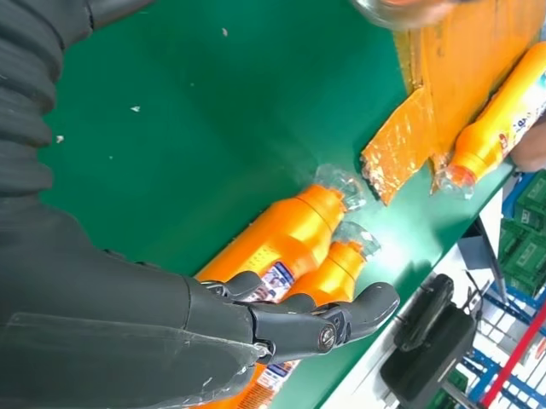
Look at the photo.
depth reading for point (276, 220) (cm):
35.0
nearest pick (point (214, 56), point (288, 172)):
point (214, 56)
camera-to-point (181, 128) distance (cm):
29.9
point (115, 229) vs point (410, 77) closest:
point (115, 229)
